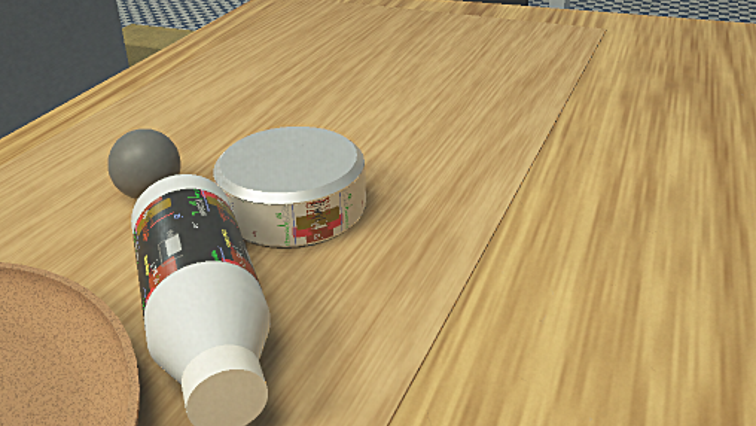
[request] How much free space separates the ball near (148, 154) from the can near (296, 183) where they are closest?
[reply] 3 centimetres.
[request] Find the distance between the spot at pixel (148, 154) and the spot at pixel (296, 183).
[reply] 10 centimetres.
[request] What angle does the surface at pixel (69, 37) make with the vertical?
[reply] 0 deg.
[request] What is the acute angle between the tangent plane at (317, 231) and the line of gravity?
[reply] 1 deg.
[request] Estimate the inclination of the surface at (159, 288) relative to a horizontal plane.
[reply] 41 deg.
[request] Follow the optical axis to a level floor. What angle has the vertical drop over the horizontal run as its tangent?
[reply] 33 deg.
